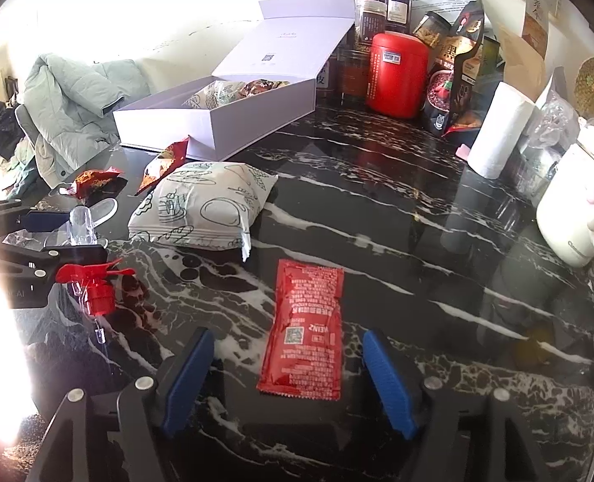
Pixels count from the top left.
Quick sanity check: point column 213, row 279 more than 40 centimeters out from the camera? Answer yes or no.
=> No.
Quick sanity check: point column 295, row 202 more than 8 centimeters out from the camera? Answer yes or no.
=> Yes.
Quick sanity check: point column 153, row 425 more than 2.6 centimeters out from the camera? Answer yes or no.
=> Yes.
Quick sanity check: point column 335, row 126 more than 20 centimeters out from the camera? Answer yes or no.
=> Yes.
